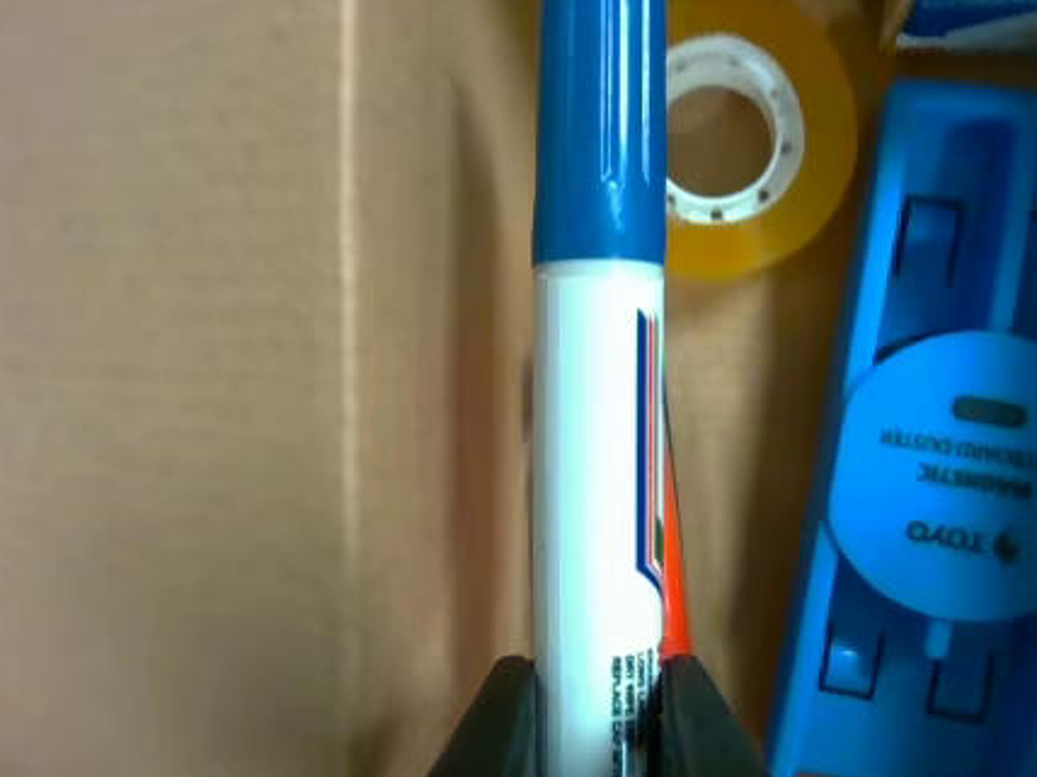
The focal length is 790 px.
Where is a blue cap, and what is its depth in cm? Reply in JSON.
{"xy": [602, 13], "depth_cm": 7.1}
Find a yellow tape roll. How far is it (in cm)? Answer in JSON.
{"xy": [737, 231], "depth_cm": 15.7}
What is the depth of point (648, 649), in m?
0.077
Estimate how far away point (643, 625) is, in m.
0.076
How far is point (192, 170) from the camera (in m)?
0.090
